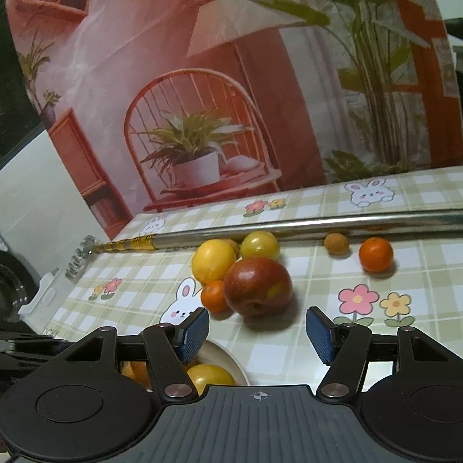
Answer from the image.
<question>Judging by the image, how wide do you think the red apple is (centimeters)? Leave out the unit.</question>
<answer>7.3</answer>
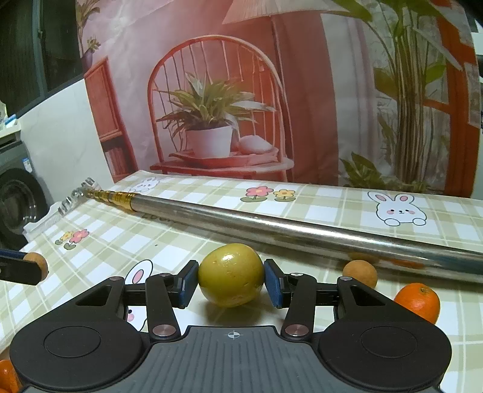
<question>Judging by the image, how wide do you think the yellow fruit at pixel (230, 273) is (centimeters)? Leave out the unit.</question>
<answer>4.2</answer>
